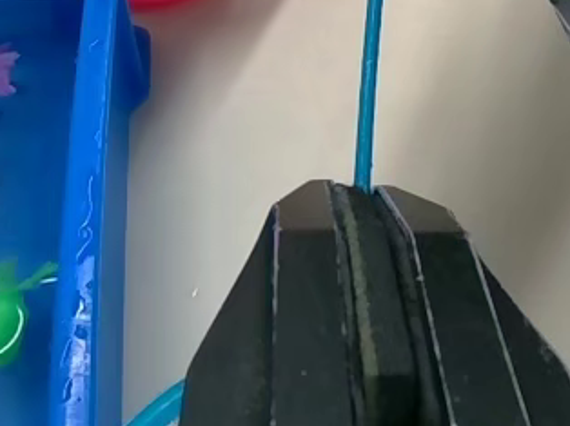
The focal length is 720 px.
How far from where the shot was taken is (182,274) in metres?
0.246

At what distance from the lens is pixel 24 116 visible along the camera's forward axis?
0.894ft

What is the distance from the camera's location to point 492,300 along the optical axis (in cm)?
6.6

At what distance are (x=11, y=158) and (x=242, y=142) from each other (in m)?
0.085

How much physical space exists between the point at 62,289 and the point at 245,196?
0.104m

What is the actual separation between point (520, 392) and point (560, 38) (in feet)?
1.014

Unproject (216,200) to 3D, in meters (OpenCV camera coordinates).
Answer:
(-0.025, -0.005, 0.268)

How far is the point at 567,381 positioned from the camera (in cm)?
6.2

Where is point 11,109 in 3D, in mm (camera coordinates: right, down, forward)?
(-103, -39, 274)

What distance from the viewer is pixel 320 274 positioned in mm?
68

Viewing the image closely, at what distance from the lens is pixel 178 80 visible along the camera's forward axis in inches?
11.91

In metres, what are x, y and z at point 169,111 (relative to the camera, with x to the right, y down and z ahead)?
(-0.046, -0.042, 0.292)

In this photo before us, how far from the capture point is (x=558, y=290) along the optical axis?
0.262 metres

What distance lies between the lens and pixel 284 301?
0.215 ft

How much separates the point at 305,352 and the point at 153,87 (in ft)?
0.830

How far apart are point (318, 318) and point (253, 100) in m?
0.242

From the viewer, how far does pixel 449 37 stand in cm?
32.8

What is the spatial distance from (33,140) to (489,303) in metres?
0.232

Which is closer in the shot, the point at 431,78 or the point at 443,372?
the point at 443,372
